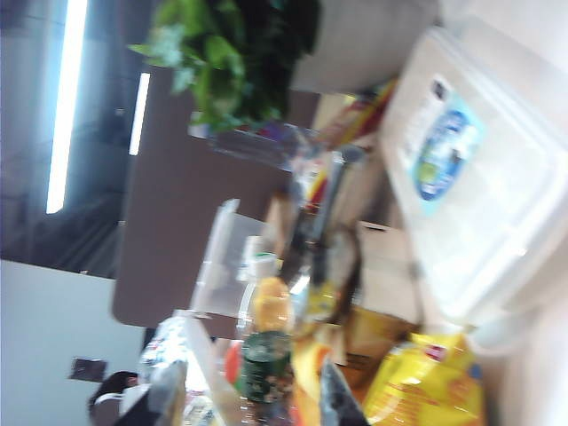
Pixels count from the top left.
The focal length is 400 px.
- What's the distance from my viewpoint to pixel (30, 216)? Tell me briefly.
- Around 390 cm.
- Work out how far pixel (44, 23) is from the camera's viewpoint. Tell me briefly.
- About 352 cm.
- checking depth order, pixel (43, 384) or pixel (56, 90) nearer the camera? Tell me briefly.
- Pixel (43, 384) is closer to the camera.
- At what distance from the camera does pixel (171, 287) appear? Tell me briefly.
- 79 cm.
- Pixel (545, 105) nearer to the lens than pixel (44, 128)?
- Yes.
